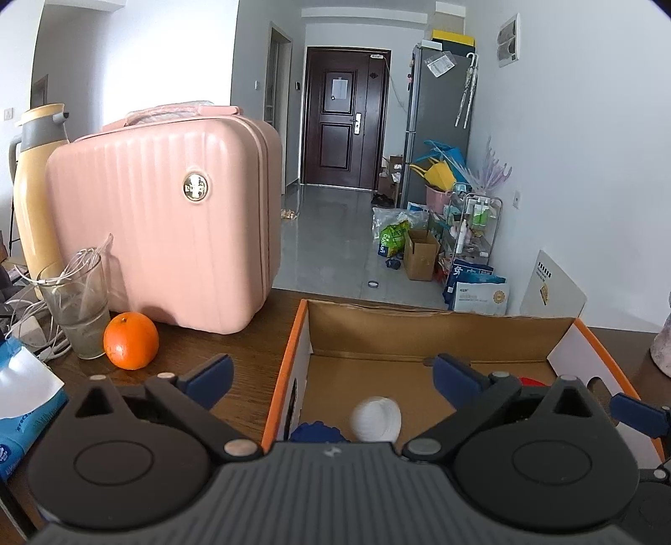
Question: distance the pink hard suitcase seen at (168, 225) and the point at (349, 405)
I need it in centimeters. Tell me briefly.
Answer: About 24.2 cm, straight-line.

Question: distance the white round cap seen at (377, 418) and the point at (326, 205)
I need it in centimeters. Tell me briefly.
Answer: About 355.1 cm, straight-line.

Question: distance the point at (258, 337) and the point at (190, 428)
I need it in centimeters. Tell me briefly.
Answer: About 29.2 cm, straight-line.

Question: distance the point at (244, 236) and the point at (337, 273)
I need it in centimeters. Tell me briefly.
Answer: About 192.9 cm, straight-line.

Question: From the camera's viewpoint, is the point at (326, 205) closer in than the white round cap seen at (377, 418)?
Answer: No.

Question: How much greater is the camera distance to the point at (249, 69) than to the pink hard suitcase seen at (168, 225)? I need it in centimeters. Tell me briefly.
Answer: 200.3 cm farther.

